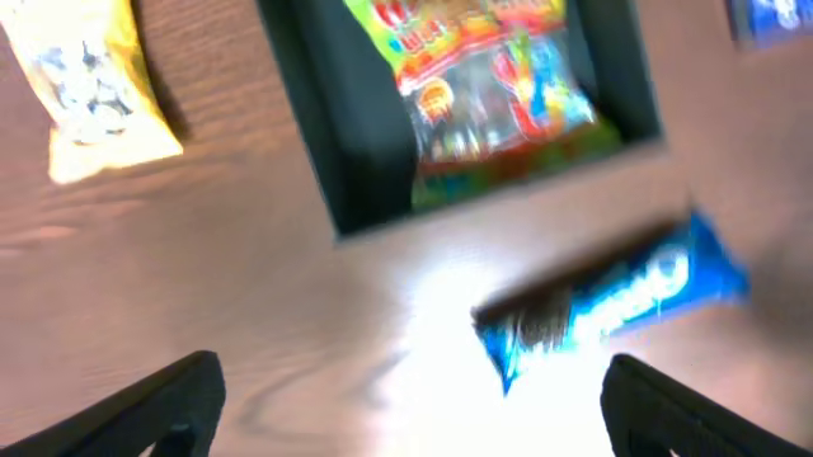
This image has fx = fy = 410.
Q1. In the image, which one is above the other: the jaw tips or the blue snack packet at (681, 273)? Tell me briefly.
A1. In the image, the blue snack packet at (681, 273) is above the jaw tips.

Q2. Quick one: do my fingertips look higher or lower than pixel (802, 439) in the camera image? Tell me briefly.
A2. The fingertips are higher in the camera image.

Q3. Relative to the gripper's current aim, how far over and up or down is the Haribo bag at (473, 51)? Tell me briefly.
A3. 4.1 centimetres right and 5.8 centimetres up.

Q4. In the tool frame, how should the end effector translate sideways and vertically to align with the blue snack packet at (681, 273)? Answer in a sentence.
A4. Move 17.6 centimetres right and 7.0 centimetres down.

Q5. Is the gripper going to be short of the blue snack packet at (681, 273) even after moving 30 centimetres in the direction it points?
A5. nope

